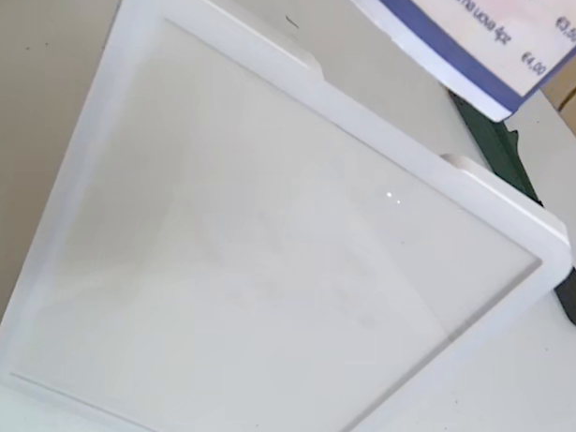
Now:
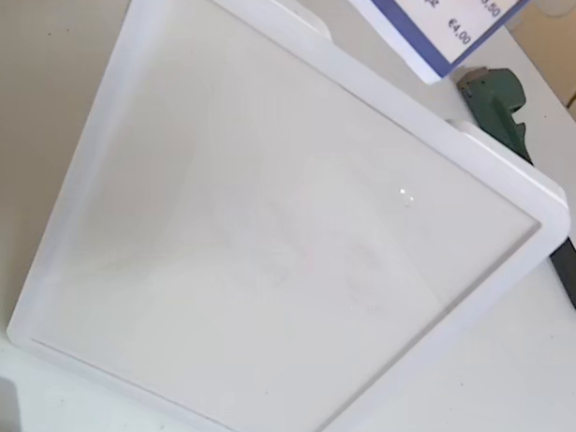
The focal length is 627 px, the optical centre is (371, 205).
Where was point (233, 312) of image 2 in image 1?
[222, 347]
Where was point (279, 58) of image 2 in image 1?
[267, 95]
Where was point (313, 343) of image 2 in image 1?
[305, 377]
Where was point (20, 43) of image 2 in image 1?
out of view
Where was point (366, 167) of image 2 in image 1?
[360, 204]
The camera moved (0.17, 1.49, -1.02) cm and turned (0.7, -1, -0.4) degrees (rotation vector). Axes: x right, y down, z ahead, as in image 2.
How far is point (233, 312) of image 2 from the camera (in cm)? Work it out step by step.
Same point in image 1: (222, 347)
Lens distortion: small, but non-square pixels can throw off triangulation
Depth by eye ≈ 27.5 cm
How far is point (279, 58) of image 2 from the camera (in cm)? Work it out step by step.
Same point in image 1: (267, 95)
Lens distortion: small, but non-square pixels can throw off triangulation
Depth by eye ≈ 20.1 cm
